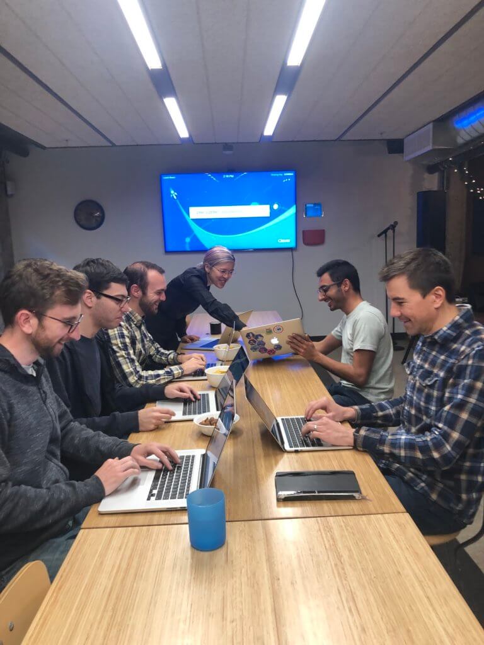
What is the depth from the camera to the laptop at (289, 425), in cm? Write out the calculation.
Edges: (244, 378), (345, 449)
Actual size across the view ≈ 42.4 cm
Apparent size = √((345 - 244)² + (449 - 378)²) = 123 px
Focal length ≈ 440 px
Distance = focal length · actual size / apparent size = 440 · 42.4 / 123 = 151.7 cm
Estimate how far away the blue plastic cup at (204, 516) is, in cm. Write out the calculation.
Edges: (204, 488), (208, 552)
Actual size across the view ≈ 14.3 cm
Apparent size = √((208 - 204)² + (552 - 488)²) = 64 px
Distance = focal length · actual size / apparent size = 440 · 14.3 / 64 = 98.3 cm
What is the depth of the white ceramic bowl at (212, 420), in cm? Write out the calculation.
Edges: (198, 430), (237, 414)
Actual size across the view ≈ 15.4 cm
Apparent size = √((237 - 198)² + (430 - 414)²) = 42 px
Distance = focal length · actual size / apparent size = 440 · 15.4 / 42 = 161.3 cm
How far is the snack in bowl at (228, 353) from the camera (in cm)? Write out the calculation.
Edges: (213, 349), (239, 348)
Actual size across the view ≈ 15.7 cm
Apparent size = √((239 - 213)² + (349 - 348)²) = 26 px
Distance = focal length · actual size / apparent size = 440 · 15.7 / 26 = 265.7 cm
